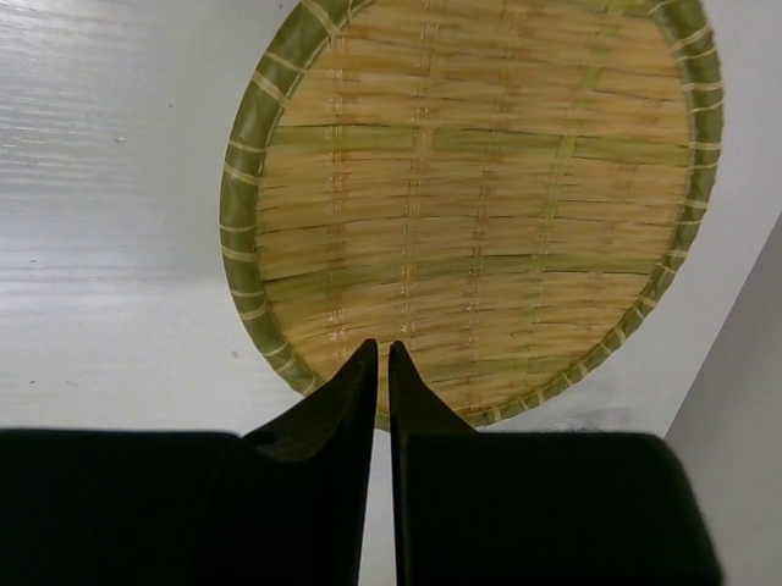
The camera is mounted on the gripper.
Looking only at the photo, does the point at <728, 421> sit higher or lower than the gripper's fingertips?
In the photo, the point at <728, 421> appears lower than the gripper's fingertips.

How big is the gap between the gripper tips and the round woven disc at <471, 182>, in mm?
Close to 63 millimetres.

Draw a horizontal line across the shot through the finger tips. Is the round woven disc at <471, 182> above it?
Yes.

